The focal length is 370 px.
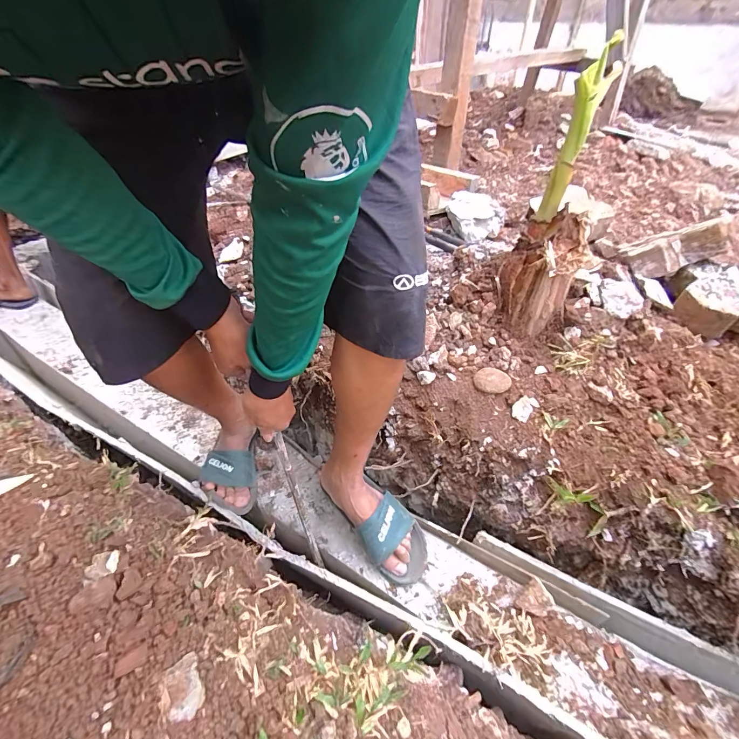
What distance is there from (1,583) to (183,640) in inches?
8.76

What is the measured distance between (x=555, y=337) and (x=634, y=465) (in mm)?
246

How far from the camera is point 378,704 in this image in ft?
1.224

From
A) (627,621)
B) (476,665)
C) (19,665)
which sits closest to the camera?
(19,665)

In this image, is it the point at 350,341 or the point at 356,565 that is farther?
the point at 356,565

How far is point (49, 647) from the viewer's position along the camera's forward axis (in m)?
0.367

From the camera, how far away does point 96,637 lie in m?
0.377

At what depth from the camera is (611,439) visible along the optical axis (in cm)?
59.5

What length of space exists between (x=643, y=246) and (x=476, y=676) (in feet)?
2.846

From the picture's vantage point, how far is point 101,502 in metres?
0.500

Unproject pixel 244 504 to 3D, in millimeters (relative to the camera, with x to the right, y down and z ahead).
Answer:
(-247, 268, 730)

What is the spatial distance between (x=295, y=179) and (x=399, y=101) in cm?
8.9

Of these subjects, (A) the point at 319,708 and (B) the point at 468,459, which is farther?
(B) the point at 468,459

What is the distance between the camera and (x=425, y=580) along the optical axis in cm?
65.5

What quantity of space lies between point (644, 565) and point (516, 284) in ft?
1.634

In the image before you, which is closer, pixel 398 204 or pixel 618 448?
pixel 398 204

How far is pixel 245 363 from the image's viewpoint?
0.474 meters

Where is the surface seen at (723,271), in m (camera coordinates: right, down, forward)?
(0.722, -0.201, 0.753)

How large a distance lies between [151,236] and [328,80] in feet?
0.841

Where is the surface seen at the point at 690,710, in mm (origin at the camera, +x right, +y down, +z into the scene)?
(466, 494, 535)

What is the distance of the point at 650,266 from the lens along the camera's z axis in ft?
2.477

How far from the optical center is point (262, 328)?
40.0 centimetres

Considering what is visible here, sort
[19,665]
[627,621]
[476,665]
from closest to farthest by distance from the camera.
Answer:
[19,665], [476,665], [627,621]
